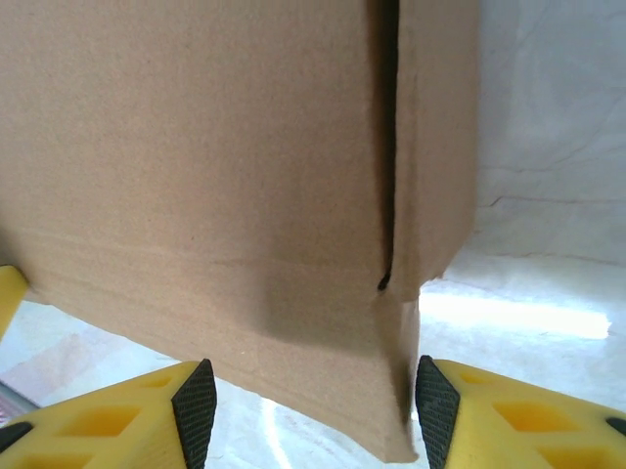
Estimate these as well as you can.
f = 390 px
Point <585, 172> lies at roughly 3.7 in from the camera.
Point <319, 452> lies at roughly 7.7 in from the camera.
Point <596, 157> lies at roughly 3.6 in from the camera.
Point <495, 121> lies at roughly 4.0 in from the camera.
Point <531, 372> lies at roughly 4.7 in from the camera.
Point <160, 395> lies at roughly 2.8 in from the camera.
